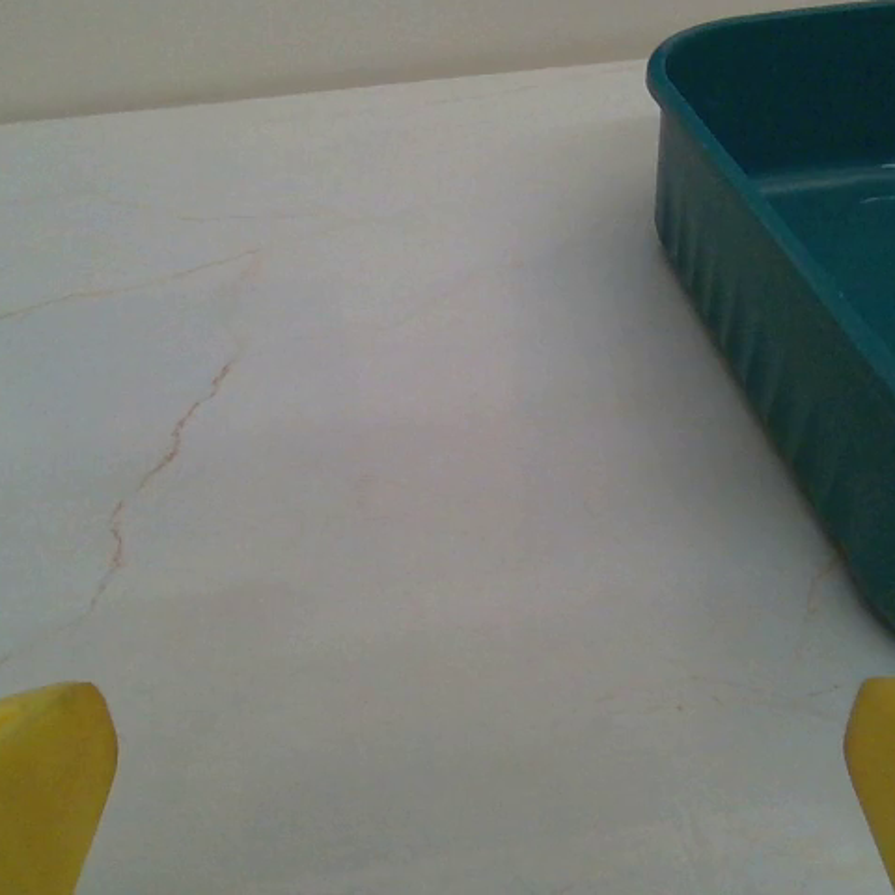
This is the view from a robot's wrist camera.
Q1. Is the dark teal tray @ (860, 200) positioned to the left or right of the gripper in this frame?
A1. right

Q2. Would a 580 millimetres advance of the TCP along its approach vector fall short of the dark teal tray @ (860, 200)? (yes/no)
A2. no

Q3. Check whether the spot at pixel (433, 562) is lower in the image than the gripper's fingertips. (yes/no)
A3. no

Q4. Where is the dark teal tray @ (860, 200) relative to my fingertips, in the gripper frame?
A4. 154 millimetres to the right; 35 millimetres up; 235 millimetres forward

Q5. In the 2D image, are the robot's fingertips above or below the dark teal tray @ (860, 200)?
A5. below

